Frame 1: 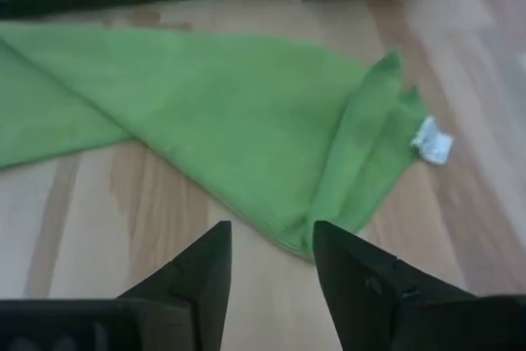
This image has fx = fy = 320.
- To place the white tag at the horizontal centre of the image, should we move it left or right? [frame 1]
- Left.
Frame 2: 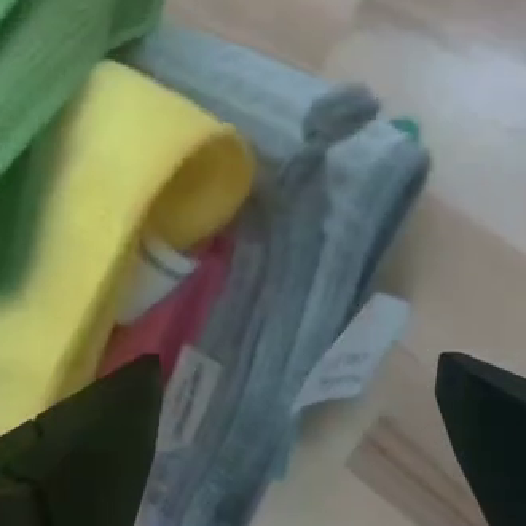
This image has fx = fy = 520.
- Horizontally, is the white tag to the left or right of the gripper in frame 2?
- Right.
